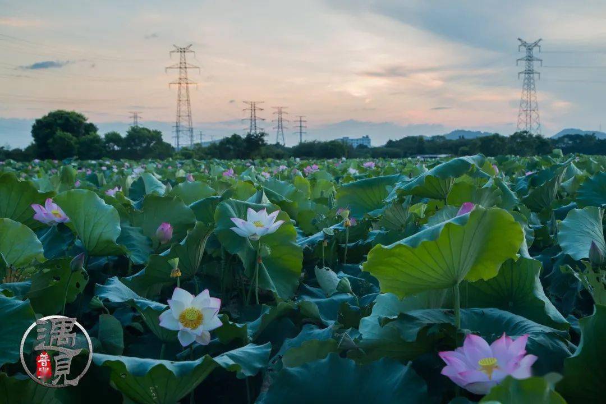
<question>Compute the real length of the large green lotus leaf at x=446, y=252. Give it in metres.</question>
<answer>0.47</answer>
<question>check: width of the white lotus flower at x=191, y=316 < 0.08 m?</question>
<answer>Nope.</answer>
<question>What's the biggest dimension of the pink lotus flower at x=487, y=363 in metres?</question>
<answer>0.24</answer>
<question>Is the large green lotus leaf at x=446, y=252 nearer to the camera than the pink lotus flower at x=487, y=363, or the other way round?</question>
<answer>pink lotus flower</answer>
